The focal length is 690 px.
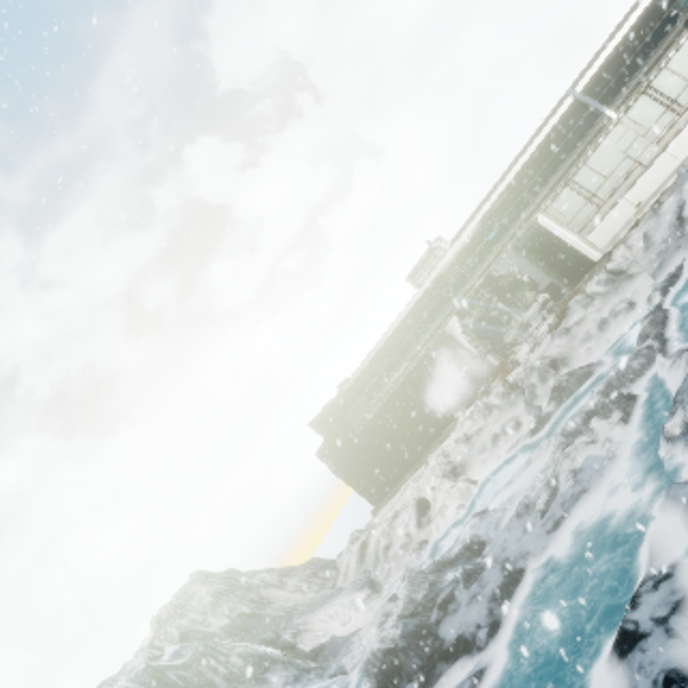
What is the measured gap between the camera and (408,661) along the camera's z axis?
14.9 m

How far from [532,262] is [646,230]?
13.6 feet

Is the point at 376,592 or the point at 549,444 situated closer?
the point at 549,444

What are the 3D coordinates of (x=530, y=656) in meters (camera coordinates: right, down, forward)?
(3.13, 5.46, 12.47)

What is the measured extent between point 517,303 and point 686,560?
82.5 feet

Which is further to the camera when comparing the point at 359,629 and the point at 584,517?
the point at 359,629

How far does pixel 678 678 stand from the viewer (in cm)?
834

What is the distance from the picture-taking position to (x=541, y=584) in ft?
45.9

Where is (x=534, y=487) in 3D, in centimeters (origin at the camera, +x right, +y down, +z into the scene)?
(434, 341, 1701)

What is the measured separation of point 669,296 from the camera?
20.3 metres

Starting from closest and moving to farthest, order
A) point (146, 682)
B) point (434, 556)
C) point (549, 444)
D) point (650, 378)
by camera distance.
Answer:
point (650, 378)
point (549, 444)
point (434, 556)
point (146, 682)

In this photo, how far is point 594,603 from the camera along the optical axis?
12022 millimetres

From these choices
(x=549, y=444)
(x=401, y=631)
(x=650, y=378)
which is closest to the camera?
(x=401, y=631)

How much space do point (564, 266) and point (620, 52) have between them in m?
7.86

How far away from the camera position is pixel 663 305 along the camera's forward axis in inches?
789

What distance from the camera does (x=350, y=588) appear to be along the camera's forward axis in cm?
2551

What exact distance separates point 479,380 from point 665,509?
17.6 m

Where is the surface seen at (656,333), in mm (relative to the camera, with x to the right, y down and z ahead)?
(7518, -227, 18440)

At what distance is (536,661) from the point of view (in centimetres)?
1220

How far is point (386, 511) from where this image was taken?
29.4m

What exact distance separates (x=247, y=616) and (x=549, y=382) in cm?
1481

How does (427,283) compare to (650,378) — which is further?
(427,283)

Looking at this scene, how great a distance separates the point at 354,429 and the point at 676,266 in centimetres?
1501
